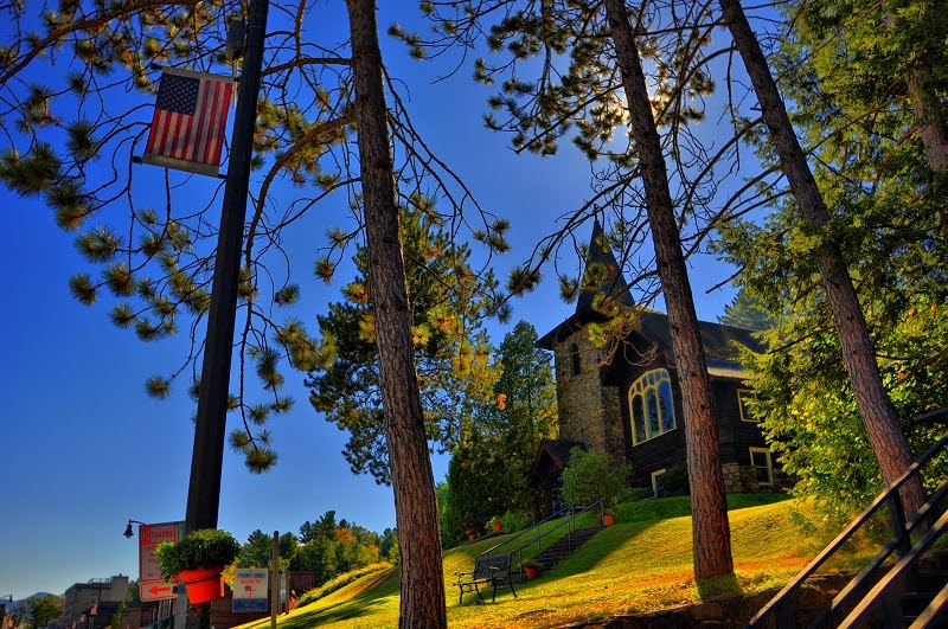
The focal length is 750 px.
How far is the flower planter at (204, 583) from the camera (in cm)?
418.8
